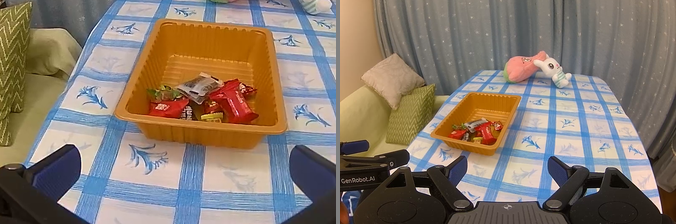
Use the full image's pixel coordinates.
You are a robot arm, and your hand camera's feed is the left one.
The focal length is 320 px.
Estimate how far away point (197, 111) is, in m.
0.470
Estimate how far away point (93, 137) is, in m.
0.433
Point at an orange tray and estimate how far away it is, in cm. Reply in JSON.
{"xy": [151, 60], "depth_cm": 50.8}
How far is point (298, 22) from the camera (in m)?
0.736
